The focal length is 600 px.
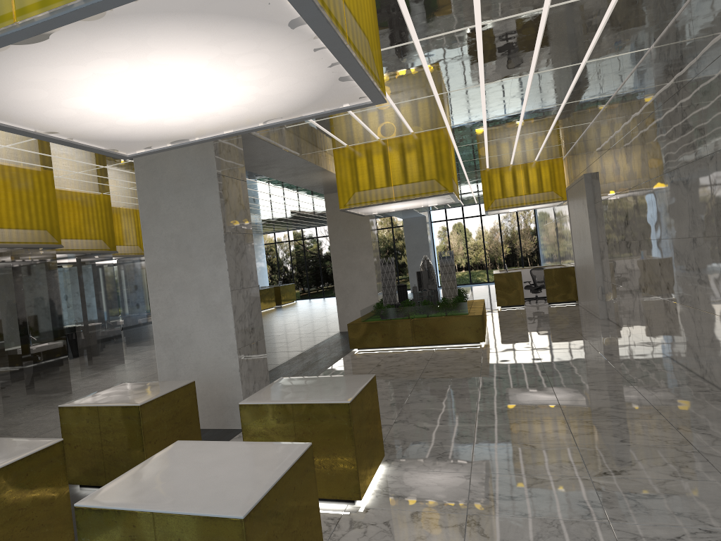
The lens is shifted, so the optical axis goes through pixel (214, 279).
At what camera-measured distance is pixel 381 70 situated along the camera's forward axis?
19.0 ft

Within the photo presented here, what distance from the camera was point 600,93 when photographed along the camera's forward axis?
46.1 feet

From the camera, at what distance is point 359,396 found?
677cm

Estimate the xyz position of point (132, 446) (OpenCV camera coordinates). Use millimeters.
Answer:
(-1032, 2086, 7527)

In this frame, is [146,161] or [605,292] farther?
[605,292]

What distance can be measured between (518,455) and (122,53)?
6.70m

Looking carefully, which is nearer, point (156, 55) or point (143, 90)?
point (156, 55)

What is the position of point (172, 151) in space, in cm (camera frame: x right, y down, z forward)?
(-72, -224, 1054)

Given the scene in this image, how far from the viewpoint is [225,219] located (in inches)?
407

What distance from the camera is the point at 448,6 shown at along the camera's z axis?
8117 mm

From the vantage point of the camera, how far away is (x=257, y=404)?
679cm

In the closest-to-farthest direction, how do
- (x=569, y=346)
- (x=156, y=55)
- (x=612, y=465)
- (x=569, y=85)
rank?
1. (x=156, y=55)
2. (x=612, y=465)
3. (x=569, y=85)
4. (x=569, y=346)

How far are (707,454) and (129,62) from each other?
7561 mm

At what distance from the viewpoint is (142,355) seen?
74.8ft

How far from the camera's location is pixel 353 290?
2307 centimetres

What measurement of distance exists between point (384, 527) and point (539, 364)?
881 centimetres

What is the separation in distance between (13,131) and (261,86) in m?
2.27

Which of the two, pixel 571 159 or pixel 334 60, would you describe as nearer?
pixel 334 60

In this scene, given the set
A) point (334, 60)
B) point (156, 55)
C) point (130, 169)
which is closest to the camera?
point (156, 55)

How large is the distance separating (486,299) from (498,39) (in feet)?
78.0

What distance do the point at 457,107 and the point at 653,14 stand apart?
4.73m

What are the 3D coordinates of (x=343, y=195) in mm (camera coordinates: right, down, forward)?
(3709, -2405, 17174)

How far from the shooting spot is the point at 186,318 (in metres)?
10.6
